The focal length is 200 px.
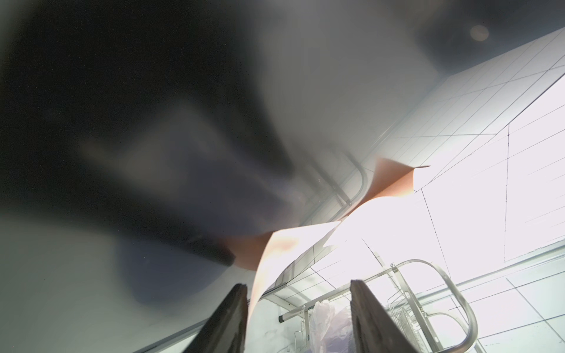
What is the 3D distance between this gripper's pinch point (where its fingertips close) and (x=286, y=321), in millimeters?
547

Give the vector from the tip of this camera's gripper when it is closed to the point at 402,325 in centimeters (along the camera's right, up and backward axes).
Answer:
(25.3, -26.1, -34.6)

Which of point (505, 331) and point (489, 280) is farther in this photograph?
point (489, 280)

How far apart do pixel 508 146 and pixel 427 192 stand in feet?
0.493

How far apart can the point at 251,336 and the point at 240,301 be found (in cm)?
45.5

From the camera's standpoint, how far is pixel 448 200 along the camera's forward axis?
0.428 m

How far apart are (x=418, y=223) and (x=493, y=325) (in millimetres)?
428

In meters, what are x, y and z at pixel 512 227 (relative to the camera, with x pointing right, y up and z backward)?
(0.585, -0.125, -0.514)

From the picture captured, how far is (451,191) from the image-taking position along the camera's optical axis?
16.32 inches

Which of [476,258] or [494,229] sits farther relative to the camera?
[476,258]

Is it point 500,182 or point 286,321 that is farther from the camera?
point 286,321

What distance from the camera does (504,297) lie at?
0.589 metres

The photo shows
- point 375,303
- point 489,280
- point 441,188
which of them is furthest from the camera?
point 489,280

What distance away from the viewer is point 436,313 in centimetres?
62.2

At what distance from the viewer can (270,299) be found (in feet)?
1.769

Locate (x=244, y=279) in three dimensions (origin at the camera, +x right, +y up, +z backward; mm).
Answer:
(-26, -56, -114)

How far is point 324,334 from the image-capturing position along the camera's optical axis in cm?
23.6

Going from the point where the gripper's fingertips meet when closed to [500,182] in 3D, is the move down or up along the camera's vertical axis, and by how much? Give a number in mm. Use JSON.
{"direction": "up", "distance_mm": 39}

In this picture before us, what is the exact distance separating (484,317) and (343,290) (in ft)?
1.586

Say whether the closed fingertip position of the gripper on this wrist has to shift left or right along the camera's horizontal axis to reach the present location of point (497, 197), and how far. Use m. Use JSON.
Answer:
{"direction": "right", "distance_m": 0.465}

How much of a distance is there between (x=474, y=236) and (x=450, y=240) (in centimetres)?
6.4

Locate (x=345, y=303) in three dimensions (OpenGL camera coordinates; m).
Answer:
(0.145, -0.302, -0.503)

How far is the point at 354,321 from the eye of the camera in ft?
0.290

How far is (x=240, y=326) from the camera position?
67 mm

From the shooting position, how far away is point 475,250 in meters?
0.559

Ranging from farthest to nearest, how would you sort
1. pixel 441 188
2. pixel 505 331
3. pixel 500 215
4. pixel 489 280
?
pixel 489 280 > pixel 505 331 > pixel 500 215 > pixel 441 188

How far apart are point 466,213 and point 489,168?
0.122m
